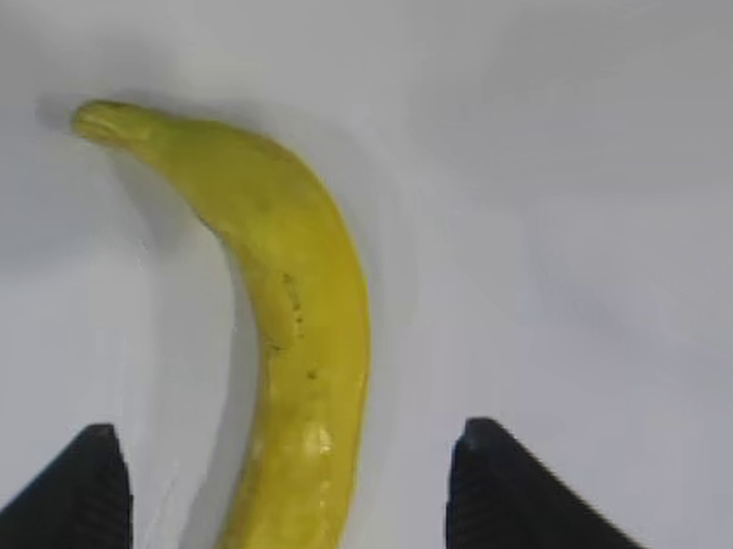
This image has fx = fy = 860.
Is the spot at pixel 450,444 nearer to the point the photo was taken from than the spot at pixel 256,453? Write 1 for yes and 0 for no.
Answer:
0
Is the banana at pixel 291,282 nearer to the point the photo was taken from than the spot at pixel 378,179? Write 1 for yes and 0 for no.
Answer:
1
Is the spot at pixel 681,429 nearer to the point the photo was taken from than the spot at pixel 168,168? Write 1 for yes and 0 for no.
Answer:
0
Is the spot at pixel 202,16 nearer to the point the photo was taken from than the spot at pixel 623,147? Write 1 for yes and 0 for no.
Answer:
1
